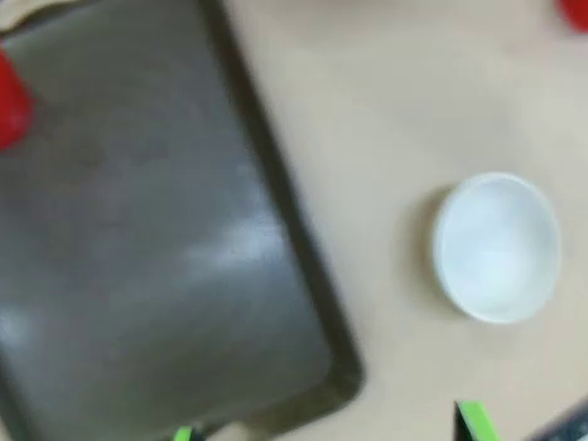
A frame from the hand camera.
Estimate the camera's range to the point at x=380, y=126.

about 345 mm

Checking: how far is the point at x=434, y=221 from the point at x=252, y=436?

about 223 mm

What's the camera depth reading for the point at x=311, y=420?

about 324 mm

Tell me the distance from the viewpoint to the point at x=155, y=386.

about 316 mm

How far back from the lens is the point at x=80, y=155?

about 300 mm

Has the point at x=434, y=221 got more than 150 mm of space between it and the camera? Write 1 for yes and 0 for no.

1

I want to know how far the point at x=540, y=379 is from the camera.

about 362 mm

